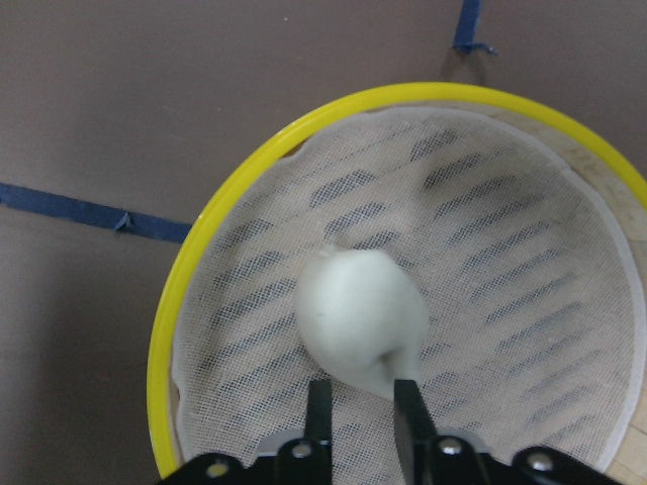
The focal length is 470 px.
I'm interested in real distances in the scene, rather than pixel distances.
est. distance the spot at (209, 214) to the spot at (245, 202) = 16 mm
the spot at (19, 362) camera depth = 209 mm
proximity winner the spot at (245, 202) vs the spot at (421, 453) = the spot at (421, 453)
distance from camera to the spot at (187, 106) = 215 mm
